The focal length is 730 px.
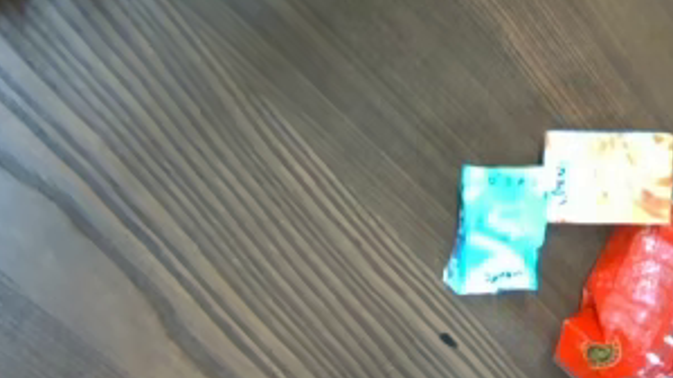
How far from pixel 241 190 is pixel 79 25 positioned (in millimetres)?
109

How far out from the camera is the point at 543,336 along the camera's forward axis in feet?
1.43

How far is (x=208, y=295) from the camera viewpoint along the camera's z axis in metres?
0.41

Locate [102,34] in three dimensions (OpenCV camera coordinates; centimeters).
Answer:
(-11.1, -7.5, 38.7)

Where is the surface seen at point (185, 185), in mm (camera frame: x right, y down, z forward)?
(-75, -2, 400)

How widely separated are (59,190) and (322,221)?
129mm

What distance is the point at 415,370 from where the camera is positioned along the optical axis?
16.80 inches

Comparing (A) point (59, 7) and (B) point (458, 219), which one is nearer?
(A) point (59, 7)

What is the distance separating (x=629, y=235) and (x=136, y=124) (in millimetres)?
273

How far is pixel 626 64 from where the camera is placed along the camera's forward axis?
424mm

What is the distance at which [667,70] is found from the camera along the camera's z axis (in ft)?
1.41

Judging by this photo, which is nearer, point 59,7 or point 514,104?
point 59,7

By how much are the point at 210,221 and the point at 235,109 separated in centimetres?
6.0

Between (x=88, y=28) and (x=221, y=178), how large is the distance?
0.10 meters

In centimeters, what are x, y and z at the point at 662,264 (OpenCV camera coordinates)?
(18.9, 4.4, 39.9)

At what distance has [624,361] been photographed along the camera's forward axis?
40.5cm

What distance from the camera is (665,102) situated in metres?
0.43

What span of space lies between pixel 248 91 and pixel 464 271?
148 mm

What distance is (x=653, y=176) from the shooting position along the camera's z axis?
1.254 ft

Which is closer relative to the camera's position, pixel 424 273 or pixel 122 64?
pixel 122 64

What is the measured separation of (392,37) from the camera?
404 mm
